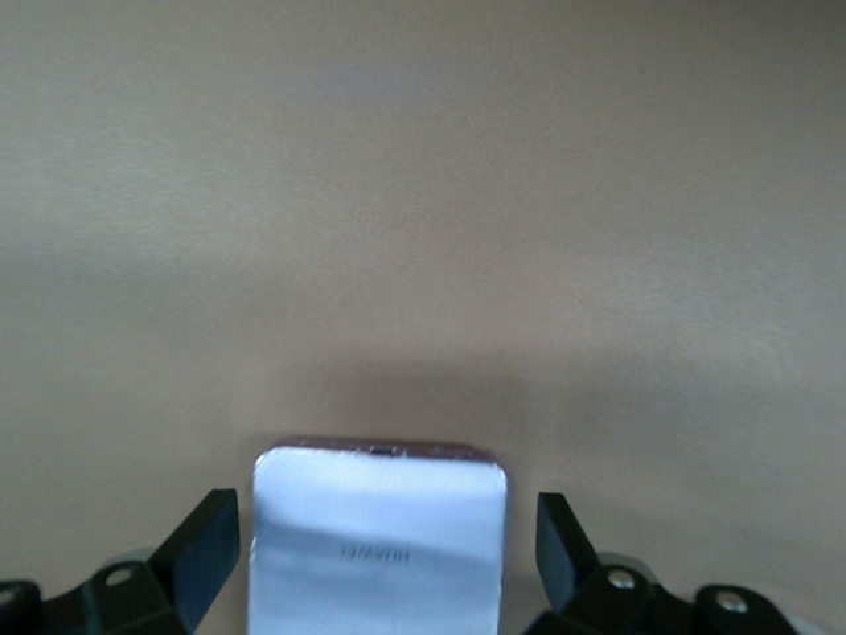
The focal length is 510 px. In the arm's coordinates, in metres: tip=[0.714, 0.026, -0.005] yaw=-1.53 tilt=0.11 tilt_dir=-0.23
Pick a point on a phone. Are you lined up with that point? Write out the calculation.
Phone: at (380, 543)
Spot straight below the gripper: (392, 505)
Gap right in the image ~ -0.003 m
Gap up in the image ~ -0.006 m
Image right, in the arm's axes = (cos(yaw), sin(yaw)) = (cos(-1.53), sin(-1.53)) = (0.041, -0.999)
Image up, in the arm's axes = (-sin(yaw), cos(yaw)) = (0.999, 0.041)
Move = gap right * image right + gap up * image up = -0.003 * (0.041, -0.999) + (-0.006) * (0.999, 0.041) = (-0.006, 0.003) m
Target = tip + move = (0.714, 0.026) + (-0.006, 0.003) = (0.708, 0.029) m
Length of the move = sqrt((-0.006)**2 + 0.003**2) = 0.007 m
Lined up (within 0.02 m)? 0.007 < 0.02, so yes
